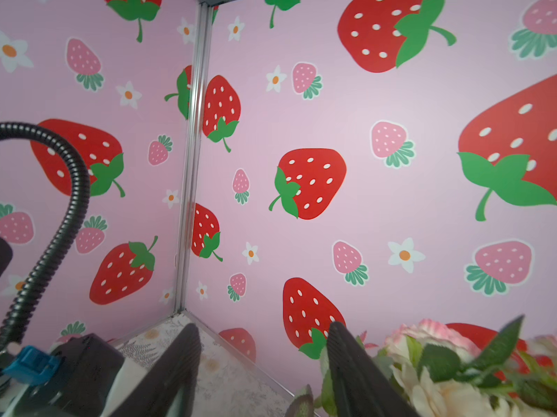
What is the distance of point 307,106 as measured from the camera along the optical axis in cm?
56.6

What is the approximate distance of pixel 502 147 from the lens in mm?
392

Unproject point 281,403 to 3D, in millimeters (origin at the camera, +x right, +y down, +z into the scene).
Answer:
(6, 445, 581)

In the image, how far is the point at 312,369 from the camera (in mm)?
600

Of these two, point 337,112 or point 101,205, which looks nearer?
point 337,112

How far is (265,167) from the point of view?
640 millimetres

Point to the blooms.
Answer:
[434,335]

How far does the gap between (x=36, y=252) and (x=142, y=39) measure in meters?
0.549

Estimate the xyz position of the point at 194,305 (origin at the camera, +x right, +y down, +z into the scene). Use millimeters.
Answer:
(-309, 329, 840)

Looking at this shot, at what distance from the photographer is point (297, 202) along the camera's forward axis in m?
0.598

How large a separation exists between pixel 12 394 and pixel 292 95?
2.023 ft

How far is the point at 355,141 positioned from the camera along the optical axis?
512mm

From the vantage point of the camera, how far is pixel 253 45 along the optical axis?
2.089ft

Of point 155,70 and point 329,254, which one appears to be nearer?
point 329,254

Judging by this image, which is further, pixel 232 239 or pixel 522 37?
pixel 232 239

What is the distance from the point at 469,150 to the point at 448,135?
39 mm

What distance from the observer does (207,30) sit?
70.5cm

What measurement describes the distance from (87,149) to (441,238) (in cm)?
78.4
